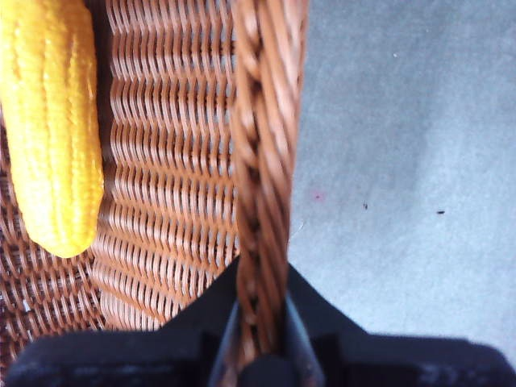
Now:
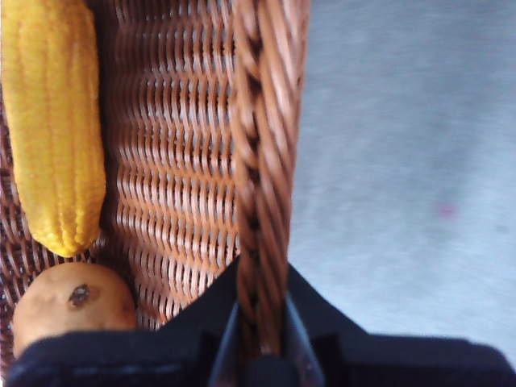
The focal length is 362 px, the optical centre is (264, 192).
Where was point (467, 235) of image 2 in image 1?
[339, 216]
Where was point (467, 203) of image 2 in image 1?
[334, 187]
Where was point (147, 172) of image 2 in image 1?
moved
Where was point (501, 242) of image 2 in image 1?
[368, 218]
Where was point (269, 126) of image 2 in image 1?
moved
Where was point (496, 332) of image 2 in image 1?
[378, 300]
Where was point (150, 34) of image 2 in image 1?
moved
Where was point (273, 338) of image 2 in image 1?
on the gripper
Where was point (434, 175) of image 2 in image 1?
[304, 165]
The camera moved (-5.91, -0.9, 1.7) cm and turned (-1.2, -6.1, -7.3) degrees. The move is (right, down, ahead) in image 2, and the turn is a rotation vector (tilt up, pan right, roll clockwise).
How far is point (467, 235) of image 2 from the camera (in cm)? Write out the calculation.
Same point in image 1: (339, 216)
Lens distortion: small
Without the rotation = (339, 216) rotated by (1.2, 6.1, 7.3) degrees = (377, 221)
Parallax in x = 377 - 467 = -90 px
Pixels from centre = 377 - 264 = 113 px
Depth = (focal length * move right - pixels from centre * move ahead) / parallax = (362 * (-5.91) - 113 * 1.7) / (-90) = (-2139.42 - 192.1) / (-90) = -2331.52 / (-90) = 25.9 cm
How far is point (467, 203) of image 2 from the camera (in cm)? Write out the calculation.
Same point in image 1: (334, 187)
Lens distortion: small
Without the rotation = (334, 187) rotated by (1.2, 6.1, 7.3) degrees = (375, 191)
Parallax in x = 375 - 467 = -92 px
Pixels from centre = 375 - 264 = 111 px
Depth = (focal length * move right - pixels from centre * move ahead) / parallax = (362 * (-5.91) - 111 * 1.7) / (-92) = (-2139.42 - 188.7) / (-92) = -2328.12 / (-92) = 25.3 cm
